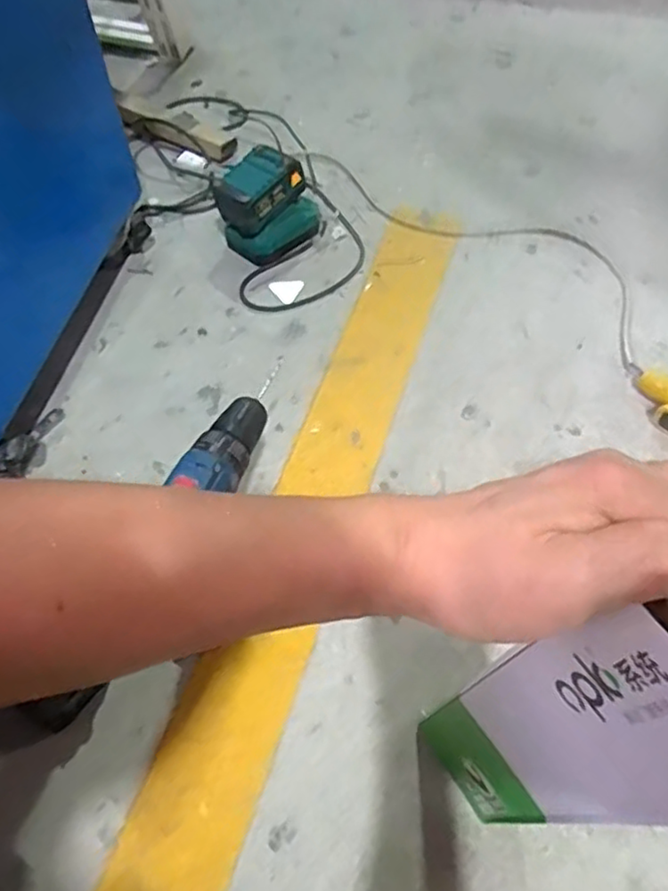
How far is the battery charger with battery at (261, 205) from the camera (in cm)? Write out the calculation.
Edges: (245, 155), (285, 255)
Physical span ≈ 15.4 cm
Span in the image = √((285 − 245)² + (255 − 155)²) = 108 px
Focal length ≈ 650 px
Depth = focal length × physical span ÷ span in the image = 650 × 15.4 ÷ 108 = 92.7 cm
